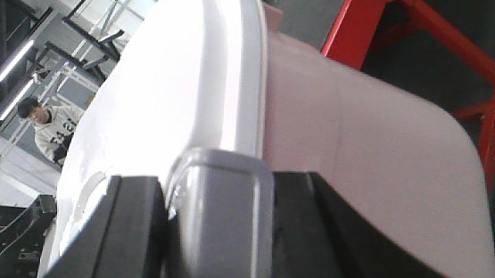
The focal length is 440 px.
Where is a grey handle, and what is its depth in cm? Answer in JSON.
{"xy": [218, 191], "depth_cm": 9.6}
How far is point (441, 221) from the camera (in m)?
0.161
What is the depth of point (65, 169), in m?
0.307
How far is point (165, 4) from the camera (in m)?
0.235
